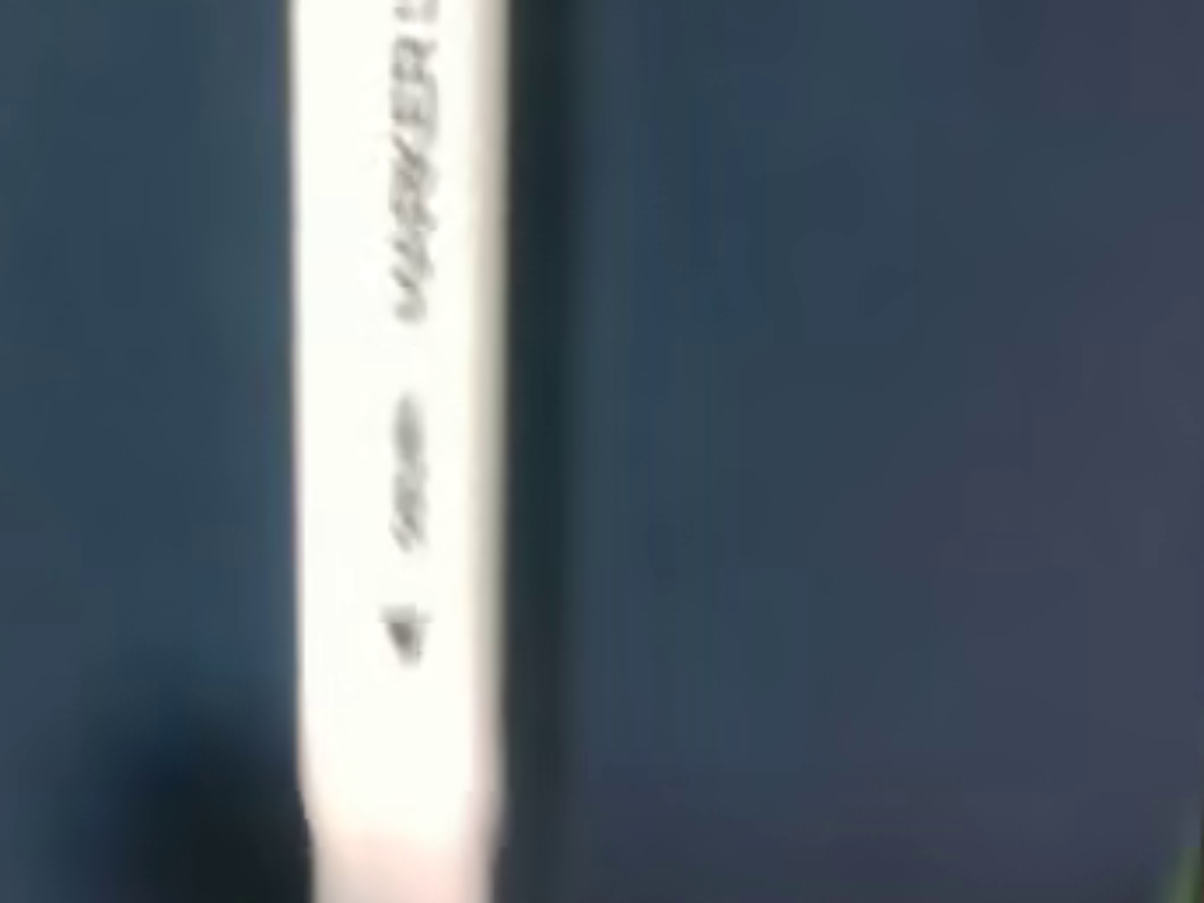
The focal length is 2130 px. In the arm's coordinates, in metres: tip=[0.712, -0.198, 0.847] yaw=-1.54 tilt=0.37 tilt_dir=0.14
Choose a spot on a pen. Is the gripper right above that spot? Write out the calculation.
Pen: at (404, 257)
Going straight down, the gripper lands at: (348, 656)
Gap right in the image ≈ 0.004 m
Gap up in the image ≈ 0.031 m
Image right, in the arm's axes = (cos(yaw), sin(yaw)) = (cos(-1.54), sin(-1.54)) = (0.031, -1.000)
Image up, in the arm's axes = (-sin(yaw), cos(yaw)) = (1.000, 0.031)
Move = gap right × image right + gap up × image up = 0.004 × (0.031, -1.000) + 0.031 × (1.000, 0.031) = (0.031, -0.003) m
Target = tip + move = (0.712, -0.198) + (0.031, -0.003) = (0.743, -0.201) m
Length of the move = √(0.031² + (-0.003)²) = 0.031 m
Lined up (within 0.02 m)? 0.031 ≥ 0.02, so no
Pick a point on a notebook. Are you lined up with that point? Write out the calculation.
Notebook: at (904, 215)
Going straight down, the gripper lands at: (348, 656)
Gap right in the image ≈ 0.047 m
Gap up in the image ≈ 0.035 m
Image right, in the arm's axes = (cos(yaw), sin(yaw)) = (cos(-1.54), sin(-1.54)) = (0.031, -1.000)
Image up, in the arm's axes = (-sin(yaw), cos(yaw)) = (1.000, 0.031)
Move = gap right × image right + gap up × image up = 0.047 × (0.031, -1.000) + 0.035 × (1.000, 0.031) = (0.036, -0.046) m
Target = tip + move = (0.712, -0.198) + (0.036, -0.046) = (0.748, -0.244) m
Length of the move = √(0.036² + (-0.046)²) = 0.058 m
Lined up (within 0.02 m)? 0.058 ≥ 0.02, so no
